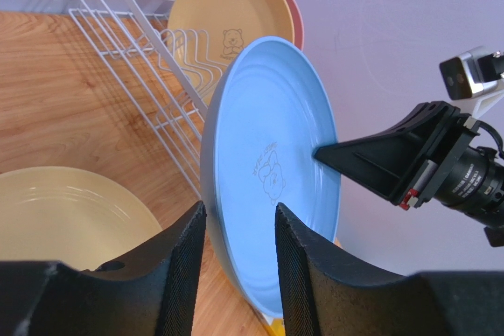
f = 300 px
Query: Is the blue plate at [268, 161] still farther away than 140 millimetres along the line the tool tip is pointing? Return a boolean.
Result: False
Query: Checking alignment with the blue plate at [268, 161]: does the arm go left or right?
Result: The answer is right.
